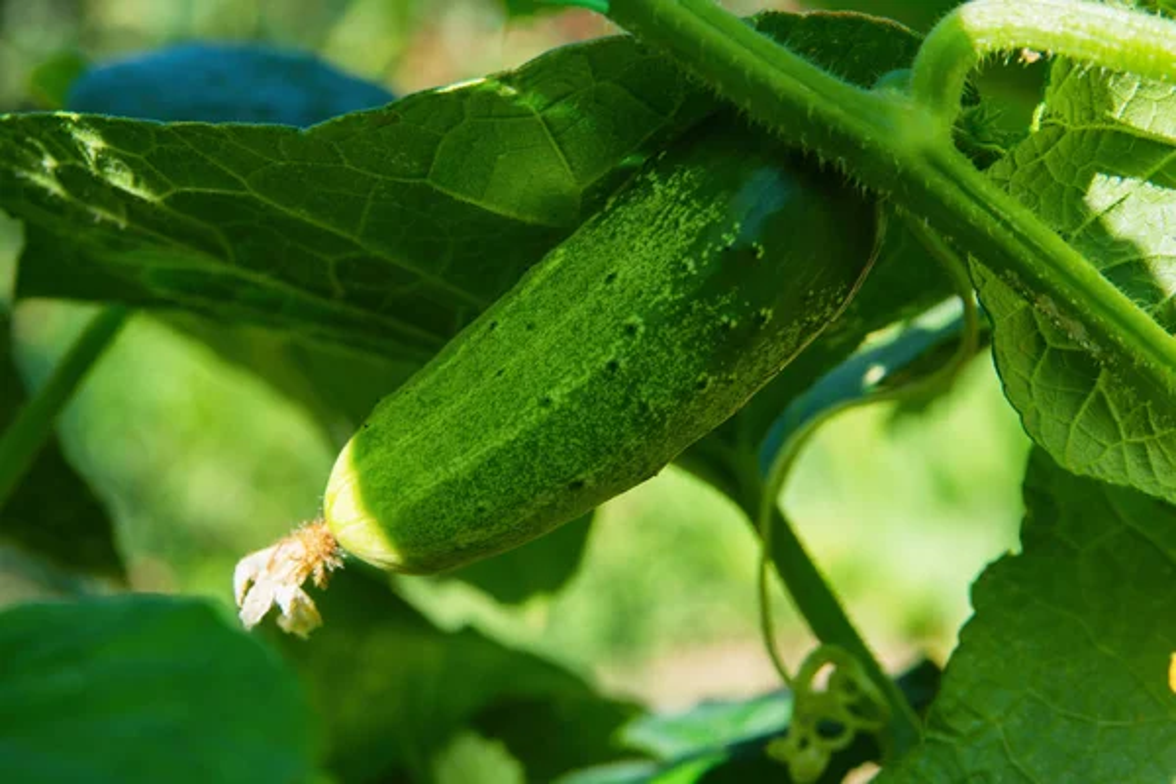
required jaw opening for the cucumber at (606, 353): 36mm.
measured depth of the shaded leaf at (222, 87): 452mm.
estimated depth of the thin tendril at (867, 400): 425mm.
